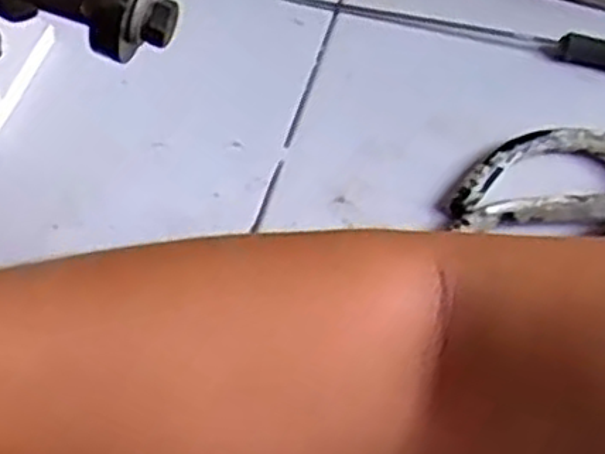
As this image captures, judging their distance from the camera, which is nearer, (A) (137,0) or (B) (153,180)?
(A) (137,0)

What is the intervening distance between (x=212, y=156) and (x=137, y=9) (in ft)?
0.552

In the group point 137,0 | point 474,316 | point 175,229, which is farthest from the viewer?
point 175,229

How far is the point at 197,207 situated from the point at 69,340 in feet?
0.496

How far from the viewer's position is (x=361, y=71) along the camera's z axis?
0.474m

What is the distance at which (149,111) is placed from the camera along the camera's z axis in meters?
0.430

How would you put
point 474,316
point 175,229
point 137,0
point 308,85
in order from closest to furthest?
point 137,0
point 474,316
point 175,229
point 308,85

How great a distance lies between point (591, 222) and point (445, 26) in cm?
13.5

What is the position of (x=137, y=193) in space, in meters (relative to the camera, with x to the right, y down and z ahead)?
(-0.074, -0.015, 0.405)

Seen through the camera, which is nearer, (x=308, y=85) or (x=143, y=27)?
(x=143, y=27)

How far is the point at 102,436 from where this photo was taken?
0.844 feet

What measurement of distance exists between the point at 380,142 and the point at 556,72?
104 mm

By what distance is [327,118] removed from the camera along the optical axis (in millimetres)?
445

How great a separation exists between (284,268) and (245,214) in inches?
4.62

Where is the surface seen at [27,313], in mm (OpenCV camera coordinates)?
(-81, 25, 263)

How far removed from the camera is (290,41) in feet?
1.548

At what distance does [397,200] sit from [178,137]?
4.21 inches

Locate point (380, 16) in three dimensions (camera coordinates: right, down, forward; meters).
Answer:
(0.041, -0.111, 0.480)

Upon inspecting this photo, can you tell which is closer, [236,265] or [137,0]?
[137,0]

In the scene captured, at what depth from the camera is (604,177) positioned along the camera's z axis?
0.436 m

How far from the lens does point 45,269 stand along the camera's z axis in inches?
11.01

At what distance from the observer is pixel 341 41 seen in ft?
1.566

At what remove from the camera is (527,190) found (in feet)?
1.439
